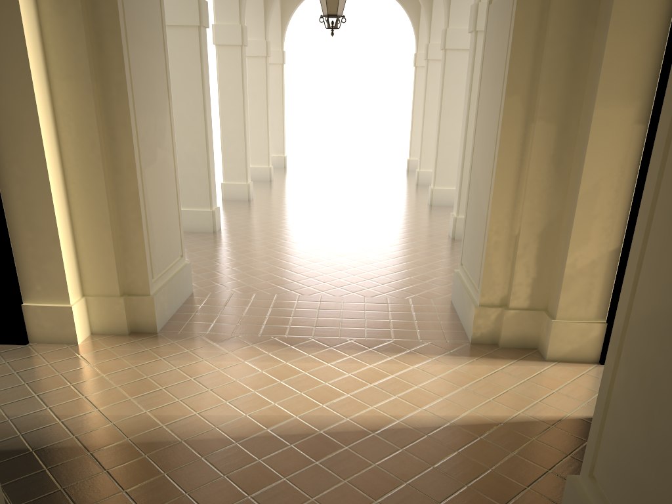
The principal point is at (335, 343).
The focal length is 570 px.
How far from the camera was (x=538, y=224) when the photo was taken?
577 centimetres

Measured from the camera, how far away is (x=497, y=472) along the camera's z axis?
4.15 m

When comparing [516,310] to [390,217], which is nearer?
[516,310]

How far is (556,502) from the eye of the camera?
385cm

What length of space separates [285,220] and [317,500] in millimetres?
9536

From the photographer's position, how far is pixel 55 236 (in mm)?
5709

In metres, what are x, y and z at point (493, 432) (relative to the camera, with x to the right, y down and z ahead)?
(1.28, 0.72, 4.65)

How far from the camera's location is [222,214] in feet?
42.5

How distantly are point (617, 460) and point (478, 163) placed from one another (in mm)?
4454

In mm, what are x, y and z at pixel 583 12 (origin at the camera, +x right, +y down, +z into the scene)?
(2168, -2904, 5044)

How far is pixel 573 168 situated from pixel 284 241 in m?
6.08

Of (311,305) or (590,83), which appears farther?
(311,305)

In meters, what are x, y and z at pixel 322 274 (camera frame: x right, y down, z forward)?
(-0.20, -1.05, 8.72)

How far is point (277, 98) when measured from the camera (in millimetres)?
20937

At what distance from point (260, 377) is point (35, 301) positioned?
8.45 ft

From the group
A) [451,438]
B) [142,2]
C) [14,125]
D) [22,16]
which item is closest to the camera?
[451,438]

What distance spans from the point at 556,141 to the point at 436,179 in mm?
9251

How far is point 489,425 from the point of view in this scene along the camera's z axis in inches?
187

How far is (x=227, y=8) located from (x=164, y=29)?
7819 mm

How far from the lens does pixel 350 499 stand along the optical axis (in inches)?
151

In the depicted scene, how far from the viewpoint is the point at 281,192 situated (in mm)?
16163

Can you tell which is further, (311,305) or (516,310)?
(311,305)

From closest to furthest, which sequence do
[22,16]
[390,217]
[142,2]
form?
[22,16] < [142,2] < [390,217]
